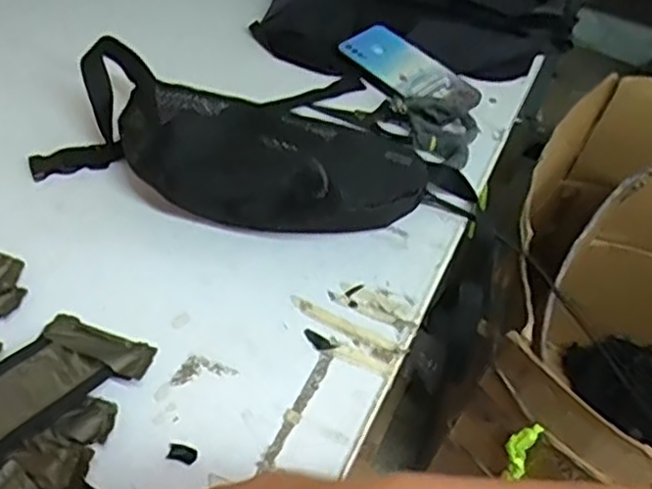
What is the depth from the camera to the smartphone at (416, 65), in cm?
79.4
